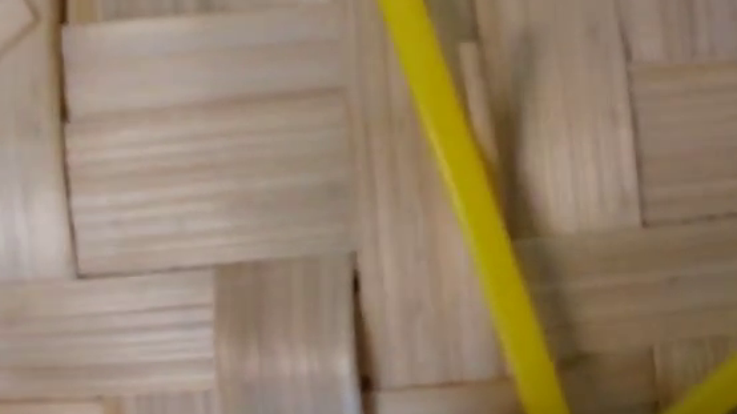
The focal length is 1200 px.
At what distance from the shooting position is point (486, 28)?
0.380ft

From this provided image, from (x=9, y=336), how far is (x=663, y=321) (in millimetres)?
62

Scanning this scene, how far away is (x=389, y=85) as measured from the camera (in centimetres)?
11.6

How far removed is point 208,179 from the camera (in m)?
0.117

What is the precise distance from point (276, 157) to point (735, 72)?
0.146 feet

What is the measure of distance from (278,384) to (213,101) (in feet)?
0.090

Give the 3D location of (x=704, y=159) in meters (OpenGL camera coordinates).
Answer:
(0.032, 0.005, -0.112)

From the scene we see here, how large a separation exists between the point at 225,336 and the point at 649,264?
0.134ft

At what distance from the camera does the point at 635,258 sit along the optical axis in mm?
113

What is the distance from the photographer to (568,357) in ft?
0.376

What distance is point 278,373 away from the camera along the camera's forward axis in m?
0.116

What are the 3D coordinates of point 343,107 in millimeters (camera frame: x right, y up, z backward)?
(-2, 10, -116)

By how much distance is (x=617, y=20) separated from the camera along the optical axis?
11.3 centimetres

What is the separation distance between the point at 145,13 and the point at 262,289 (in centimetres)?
2.8

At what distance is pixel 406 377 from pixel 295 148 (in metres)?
0.024

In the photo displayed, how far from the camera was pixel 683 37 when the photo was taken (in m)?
0.113

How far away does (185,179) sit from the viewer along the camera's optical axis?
0.118 m

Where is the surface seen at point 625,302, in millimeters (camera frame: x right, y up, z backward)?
(25, -9, -114)
